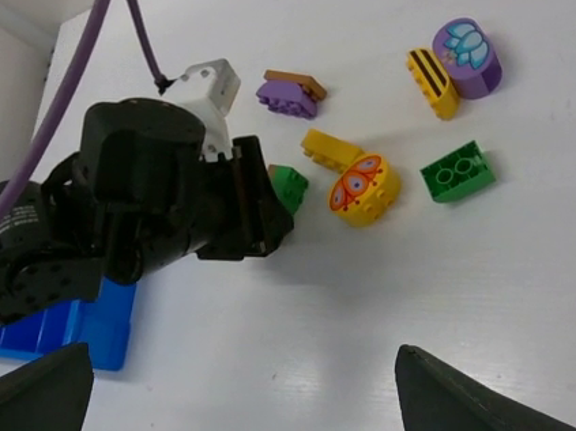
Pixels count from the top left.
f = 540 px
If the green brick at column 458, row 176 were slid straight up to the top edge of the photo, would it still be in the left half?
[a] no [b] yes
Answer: a
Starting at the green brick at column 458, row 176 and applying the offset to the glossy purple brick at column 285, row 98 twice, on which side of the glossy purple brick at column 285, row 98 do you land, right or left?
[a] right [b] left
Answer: b
